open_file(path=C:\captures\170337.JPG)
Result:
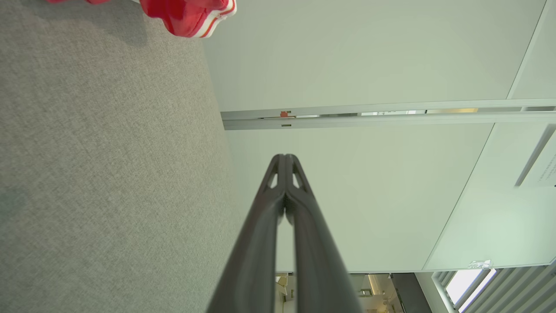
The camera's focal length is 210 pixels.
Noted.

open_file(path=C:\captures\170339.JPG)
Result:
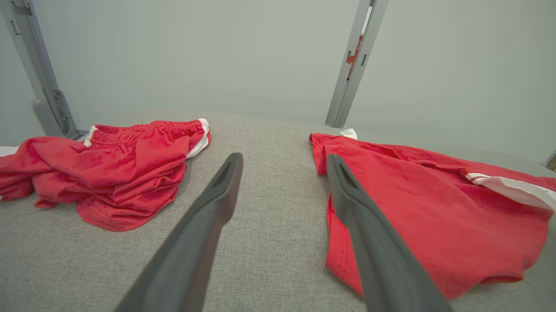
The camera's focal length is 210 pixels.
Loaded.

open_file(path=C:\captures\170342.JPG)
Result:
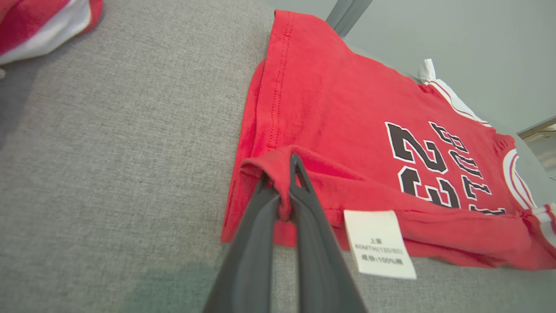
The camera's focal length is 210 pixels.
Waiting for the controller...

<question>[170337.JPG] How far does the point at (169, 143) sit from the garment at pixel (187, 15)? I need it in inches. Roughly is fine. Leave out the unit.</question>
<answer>5</answer>
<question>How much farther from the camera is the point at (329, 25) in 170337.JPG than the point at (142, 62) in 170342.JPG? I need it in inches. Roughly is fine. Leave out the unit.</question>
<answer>18</answer>
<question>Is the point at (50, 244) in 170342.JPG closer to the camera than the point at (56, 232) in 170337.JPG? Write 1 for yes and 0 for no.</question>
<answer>1</answer>
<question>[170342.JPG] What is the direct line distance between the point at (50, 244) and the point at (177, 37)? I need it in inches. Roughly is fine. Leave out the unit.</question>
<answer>6</answer>
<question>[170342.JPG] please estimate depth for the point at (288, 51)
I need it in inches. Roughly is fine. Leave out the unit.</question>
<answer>7</answer>
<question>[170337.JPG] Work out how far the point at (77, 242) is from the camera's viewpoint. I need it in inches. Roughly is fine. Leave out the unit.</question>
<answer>5</answer>
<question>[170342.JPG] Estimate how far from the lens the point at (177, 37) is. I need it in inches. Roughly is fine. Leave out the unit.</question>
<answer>6</answer>
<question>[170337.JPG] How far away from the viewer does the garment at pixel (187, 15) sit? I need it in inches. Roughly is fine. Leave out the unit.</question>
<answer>6</answer>
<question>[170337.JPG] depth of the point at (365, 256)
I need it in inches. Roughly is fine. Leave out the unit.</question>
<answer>44</answer>
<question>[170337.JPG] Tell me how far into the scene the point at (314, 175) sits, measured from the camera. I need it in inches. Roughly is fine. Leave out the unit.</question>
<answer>34</answer>
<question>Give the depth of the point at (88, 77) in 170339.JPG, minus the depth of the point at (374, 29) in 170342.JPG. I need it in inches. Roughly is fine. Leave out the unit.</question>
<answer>6</answer>
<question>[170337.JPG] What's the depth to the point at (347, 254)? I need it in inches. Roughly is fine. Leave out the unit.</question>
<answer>44</answer>
